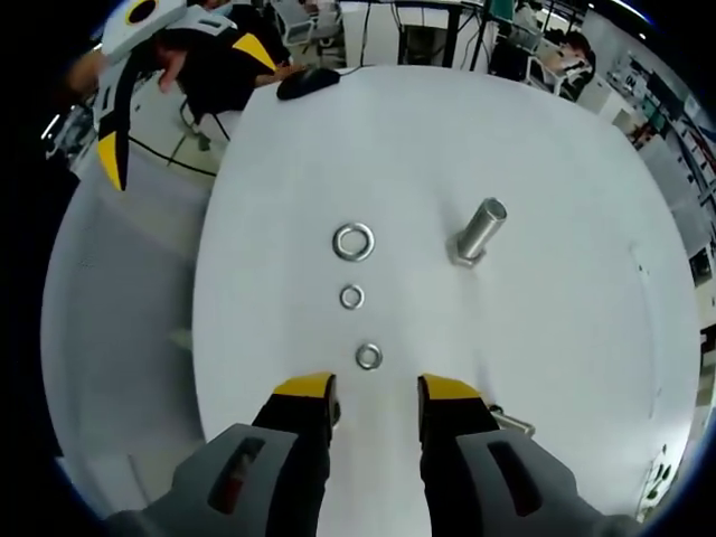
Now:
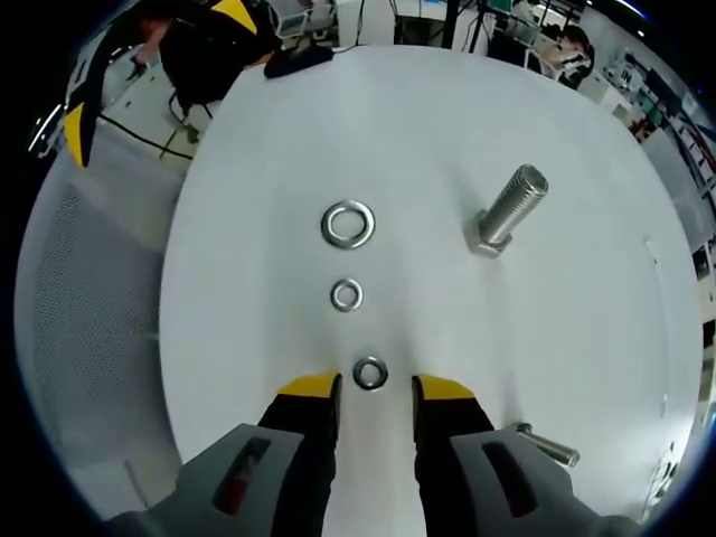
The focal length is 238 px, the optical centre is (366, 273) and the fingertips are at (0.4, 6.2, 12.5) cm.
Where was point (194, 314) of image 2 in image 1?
[224, 316]
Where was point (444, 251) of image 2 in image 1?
[431, 264]
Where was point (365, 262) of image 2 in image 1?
[366, 271]
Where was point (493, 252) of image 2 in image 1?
[469, 264]
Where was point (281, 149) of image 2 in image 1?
[296, 175]
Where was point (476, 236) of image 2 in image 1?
[455, 252]
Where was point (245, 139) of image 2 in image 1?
[264, 164]
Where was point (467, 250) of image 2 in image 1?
[449, 263]
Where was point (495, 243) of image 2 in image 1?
[470, 257]
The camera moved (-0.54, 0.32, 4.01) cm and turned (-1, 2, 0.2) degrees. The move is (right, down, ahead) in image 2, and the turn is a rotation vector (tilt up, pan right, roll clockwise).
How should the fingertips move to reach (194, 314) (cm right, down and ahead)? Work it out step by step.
Match in image 1: (224, 316)
Lens distortion: too large to triangulate
Depth ≈ 13.2 cm
Right of the camera ≈ -12.0 cm
Down from the camera ≈ 2.9 cm
From the fingertips = (right, down, depth) - fingertips = (-12.0, 2.9, 13.2) - (0.4, 6.2, 12.5) = (-12.4, -3.3, 0.7) cm
Would the fingertips close on that exact spot? no
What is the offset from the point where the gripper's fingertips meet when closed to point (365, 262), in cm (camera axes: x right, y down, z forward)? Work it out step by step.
Match in image 1: (366, 271)
Lens distortion: small
Without the rotation = (366, 271) rotated by (1, -2, -0.2) degrees = (358, 267)
Parallax in x = 358 - 365 = -7 px, too small to triangulate
Depth ≈ 14.3 cm
Right of the camera = (x - centre x) * depth / focal length = (365 - 366) * 14.3 / 238 = -0.1 cm
Down from the camera = (y - centre y) * depth / focal length = (262 - 273) * 14.3 / 238 = -0.7 cm
From the fingertips = (right, down, depth) - fingertips = (-0.1, -0.7, 14.3) - (0.4, 6.2, 12.5) = (-0.5, -6.9, 1.8) cm
Would the fingertips close on that exact spot? no
